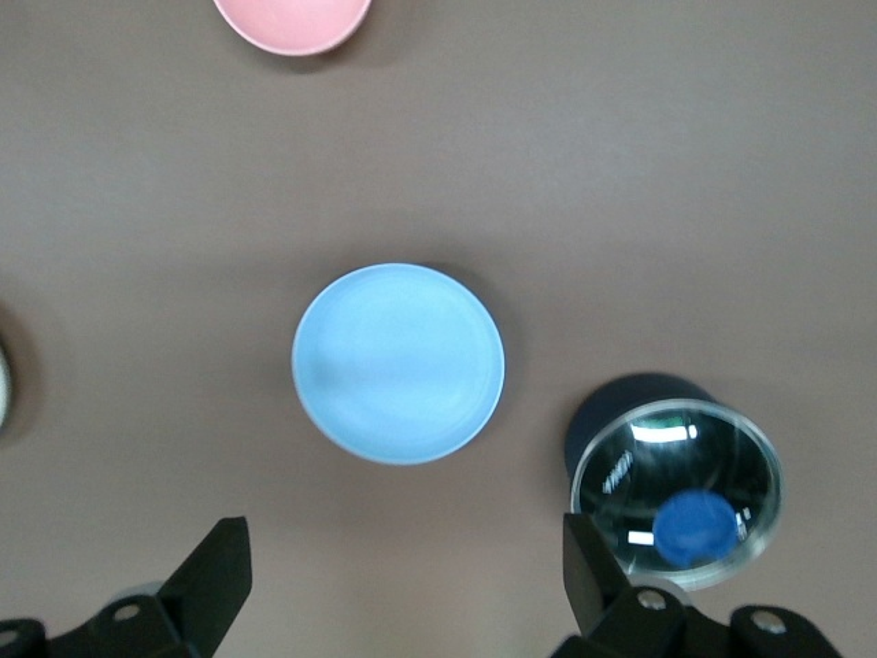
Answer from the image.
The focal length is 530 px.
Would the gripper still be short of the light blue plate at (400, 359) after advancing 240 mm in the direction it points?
yep
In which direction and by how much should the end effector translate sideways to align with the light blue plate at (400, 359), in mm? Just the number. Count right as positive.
-26
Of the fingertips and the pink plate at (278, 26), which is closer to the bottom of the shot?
the fingertips
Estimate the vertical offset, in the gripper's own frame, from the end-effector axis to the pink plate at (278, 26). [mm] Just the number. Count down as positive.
-283
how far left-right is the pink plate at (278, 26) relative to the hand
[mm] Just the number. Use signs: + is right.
-124
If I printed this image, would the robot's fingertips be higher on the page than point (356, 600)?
yep
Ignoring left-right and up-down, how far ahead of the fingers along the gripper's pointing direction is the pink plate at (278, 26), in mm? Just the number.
317
